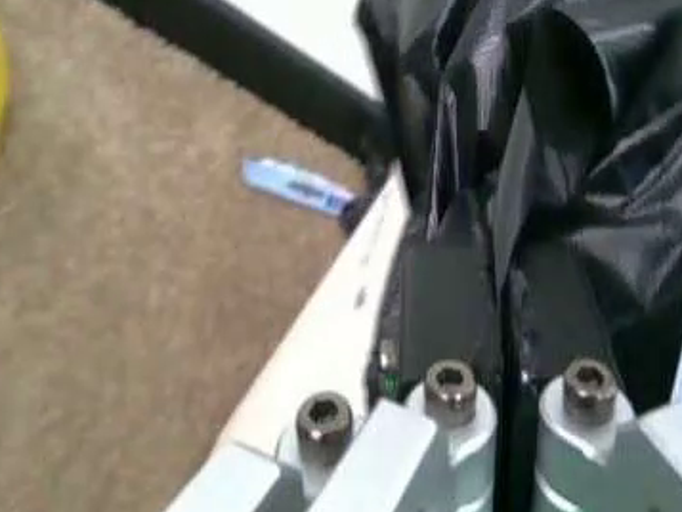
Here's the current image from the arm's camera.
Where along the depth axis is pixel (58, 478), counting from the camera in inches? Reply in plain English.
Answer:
Somewhere near 14.5 in.
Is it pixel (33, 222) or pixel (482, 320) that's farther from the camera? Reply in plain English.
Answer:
Pixel (33, 222) sits farther back.
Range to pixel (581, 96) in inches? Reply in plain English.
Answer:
That's 4.9 in.
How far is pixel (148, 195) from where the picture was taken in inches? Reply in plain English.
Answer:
Approximately 17.8 in.
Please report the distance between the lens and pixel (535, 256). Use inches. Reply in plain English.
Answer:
The camera is 4.5 in from pixel (535, 256).
